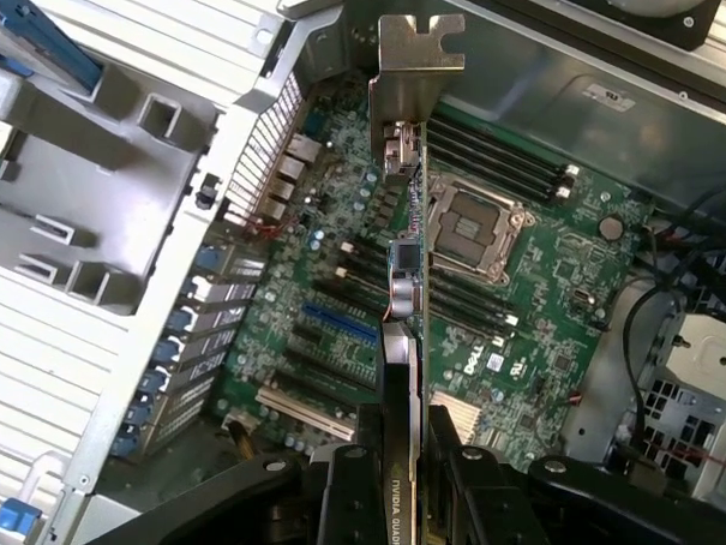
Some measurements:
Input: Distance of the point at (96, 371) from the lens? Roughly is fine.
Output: Somewhere near 42 centimetres.
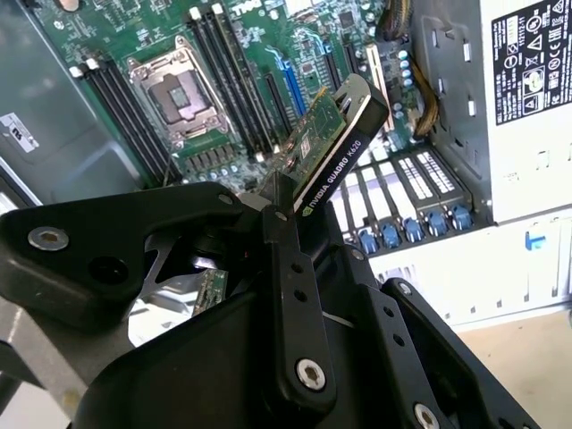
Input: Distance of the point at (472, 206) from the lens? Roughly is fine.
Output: Somewhere near 30 centimetres.
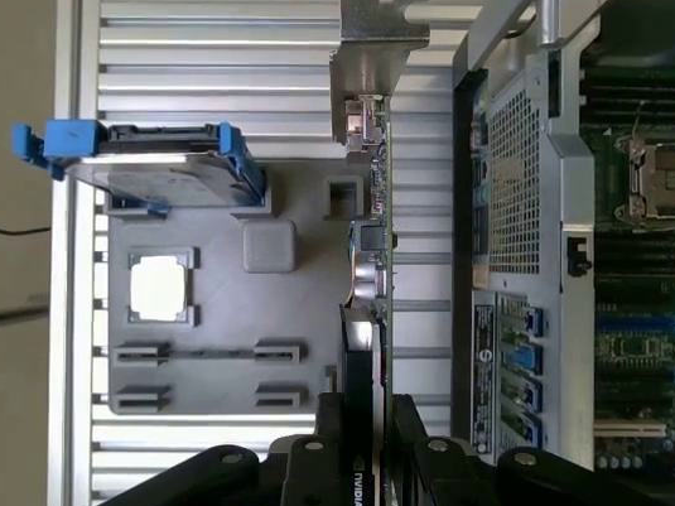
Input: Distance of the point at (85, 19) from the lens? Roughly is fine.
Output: Somewhere near 42 centimetres.
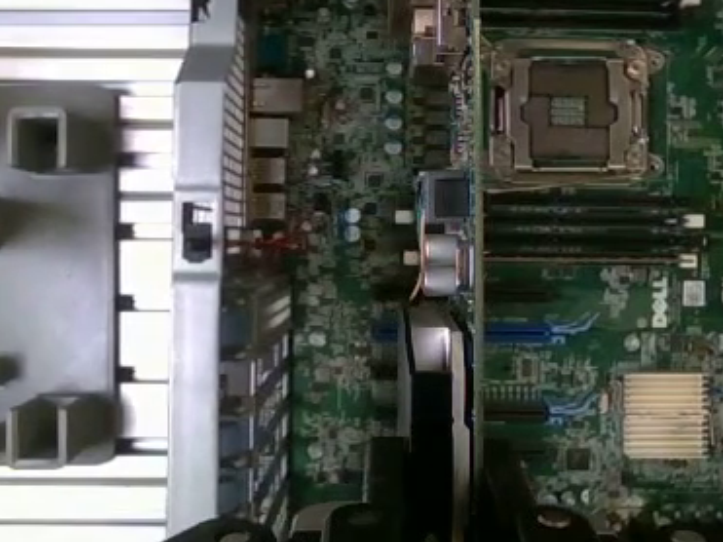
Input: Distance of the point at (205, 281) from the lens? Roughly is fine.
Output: Somewhere near 26 centimetres.
